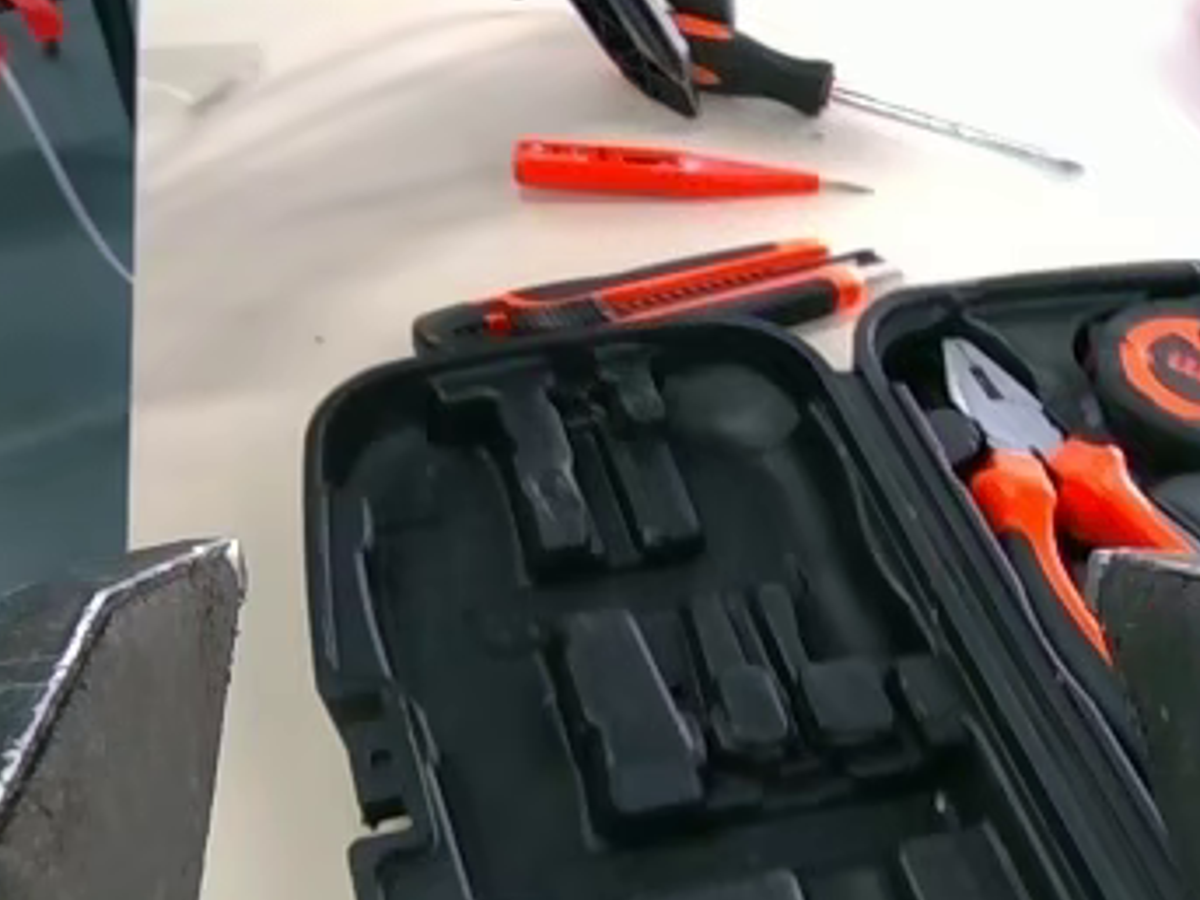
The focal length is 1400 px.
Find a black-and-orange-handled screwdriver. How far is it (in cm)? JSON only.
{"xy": [792, 281], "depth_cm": 39.2}
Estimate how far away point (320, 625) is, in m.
0.30
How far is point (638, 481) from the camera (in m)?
0.34
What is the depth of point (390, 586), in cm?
31.5
